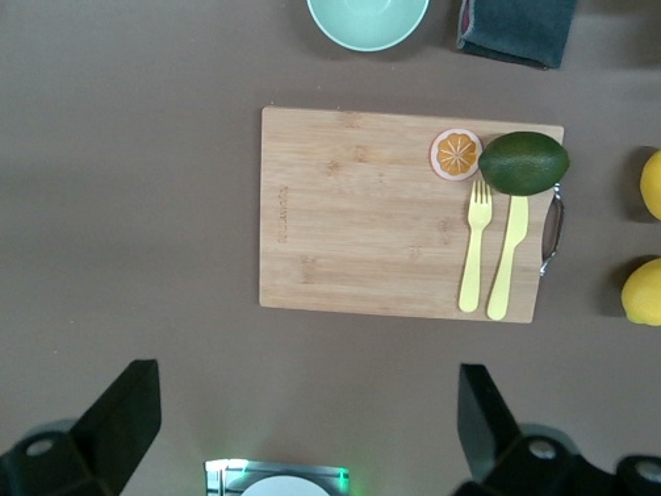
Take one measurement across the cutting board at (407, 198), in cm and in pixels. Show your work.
True span ≈ 23.5 cm
Opposite edges: (400, 314), (413, 116)
Apparent span = √((413 - 400)² + (314 - 116)²) = 198 px
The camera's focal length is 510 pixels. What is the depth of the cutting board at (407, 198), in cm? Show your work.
Distance = focal length · true span / apparent span = 510 · 23.5 / 198 = 60.5 cm
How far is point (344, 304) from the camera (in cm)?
60.7
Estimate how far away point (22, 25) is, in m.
0.551
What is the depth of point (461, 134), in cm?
54.9
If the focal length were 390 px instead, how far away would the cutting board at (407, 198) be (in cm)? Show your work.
Distance = focal length · true span / apparent span = 390 · 23.5 / 198 = 46.3 cm
